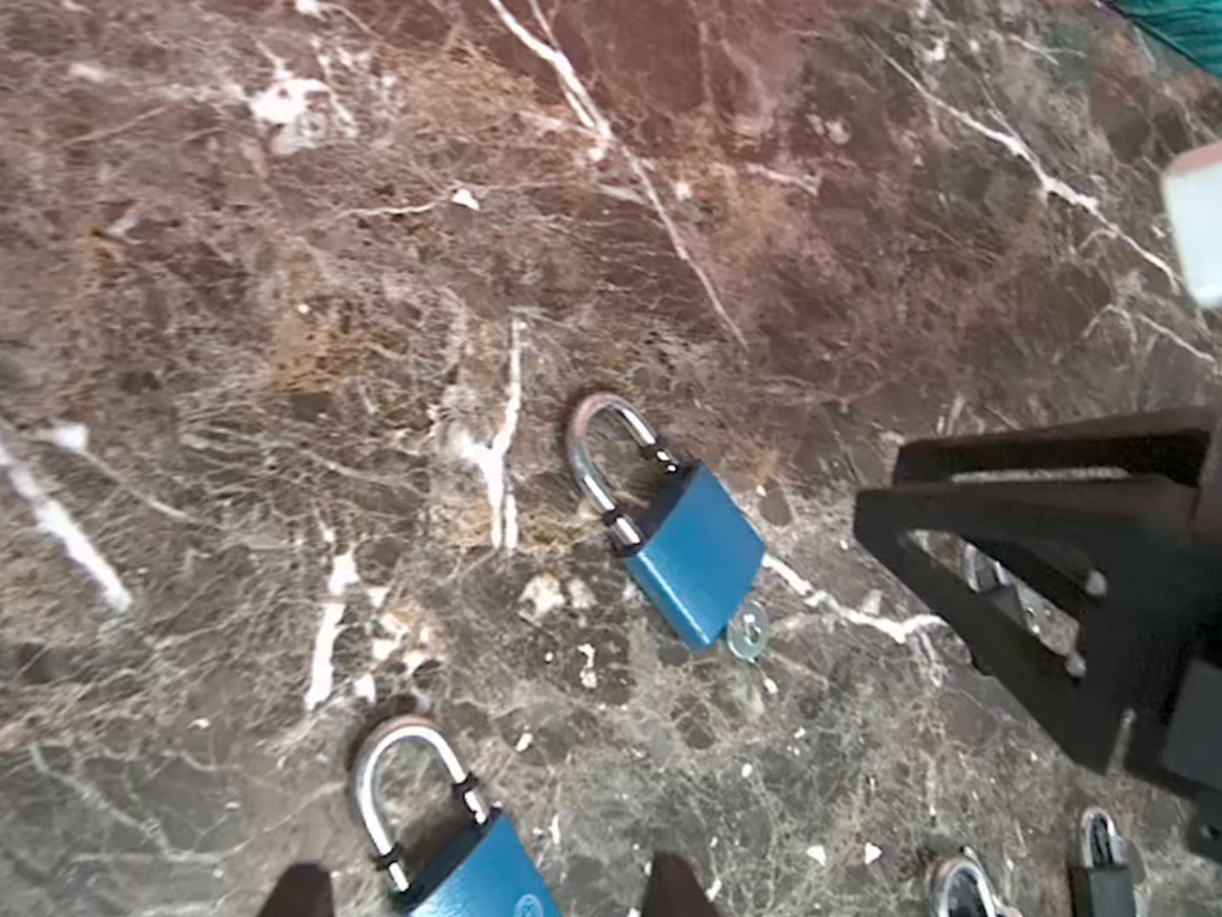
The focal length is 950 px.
Q1. If the black padlock at pixel 1107,892 and the blue padlock at pixel 693,551 got mixed up and traded places, where would the black padlock at pixel 1107,892 sit relative to the blue padlock at pixel 693,551 afterward, right or left?
(A) right
(B) left
A1. B

Q2. Scanning the image column by column from right to left, which do you reach first, the black padlock at pixel 1107,892 or the blue padlock at pixel 693,551?
(A) the black padlock
(B) the blue padlock
A2. A

